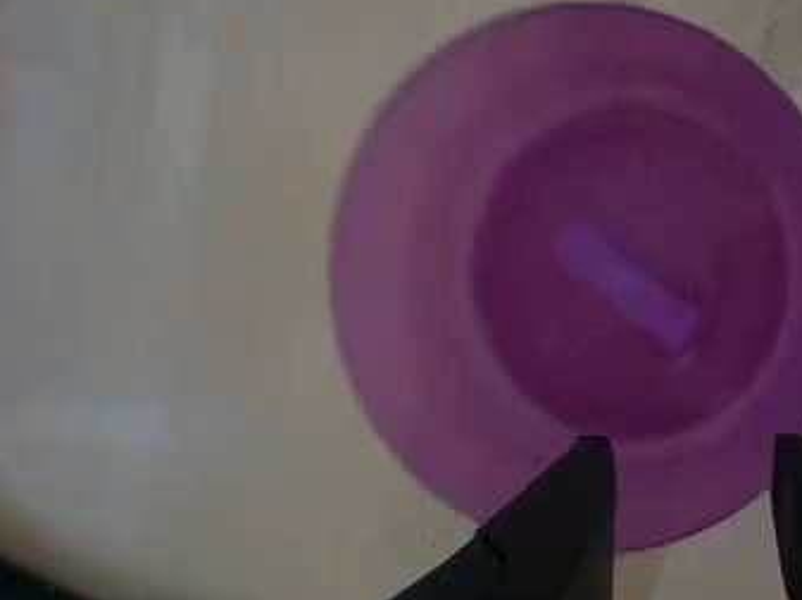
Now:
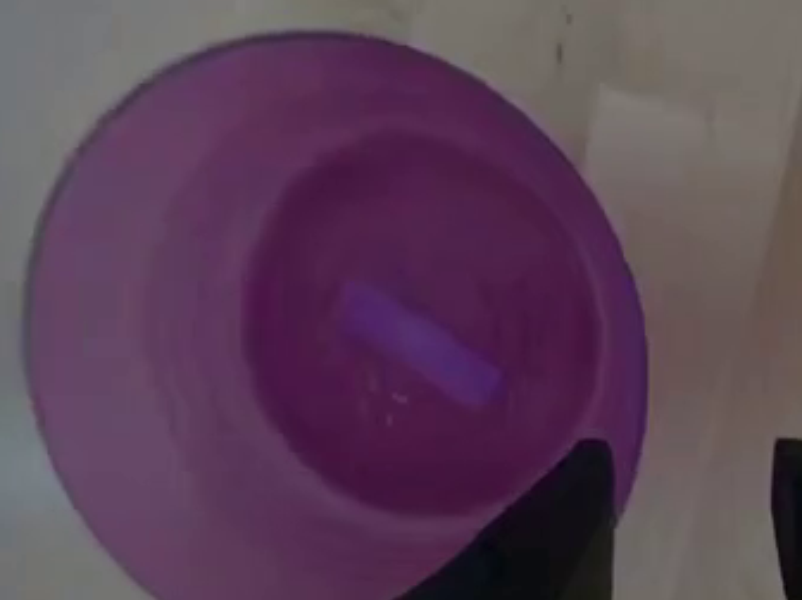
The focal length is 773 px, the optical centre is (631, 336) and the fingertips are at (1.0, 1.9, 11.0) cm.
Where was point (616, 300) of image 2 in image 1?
out of view
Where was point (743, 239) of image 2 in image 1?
out of view
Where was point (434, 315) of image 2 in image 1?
[641, 264]
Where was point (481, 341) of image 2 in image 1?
[681, 288]
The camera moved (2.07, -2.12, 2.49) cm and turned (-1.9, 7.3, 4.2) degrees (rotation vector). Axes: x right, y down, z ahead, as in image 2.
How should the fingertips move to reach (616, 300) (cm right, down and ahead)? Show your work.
Same point in image 1: out of view, so can't triangulate
Depth ≈ 17.6 cm
Right of the camera = (x − centre x) × depth ÷ focal length = (616 − 631) × 17.6 ÷ 773 = -0.3 cm
Down from the camera = (y − centre y) × depth ÷ focal length = (300 − 336) × 17.6 ÷ 773 = -0.8 cm
Offset = (right, down, depth) − fingertips = (-0.3, -0.8, 17.6) − (1.0, 1.9, 11.0) = (-1.3, -2.7, 6.6) cm
Between the fingers? no
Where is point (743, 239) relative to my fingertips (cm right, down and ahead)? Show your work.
Same point in image 1: out of view, so can't triangulate
Depth ≈ 17.1 cm
Right of the camera = (x − centre x) × depth ÷ focal length = (743 − 631) × 17.1 ÷ 773 = 2.5 cm
Down from the camera = (y − centre y) × depth ÷ focal length = (239 − 336) × 17.1 ÷ 773 = -2.1 cm
Offset = (right, down, depth) − fingertips = (2.5, -2.1, 17.1) − (1.0, 1.9, 11.0) = (1.5, -4.0, 6.1) cm
Between the fingers? no
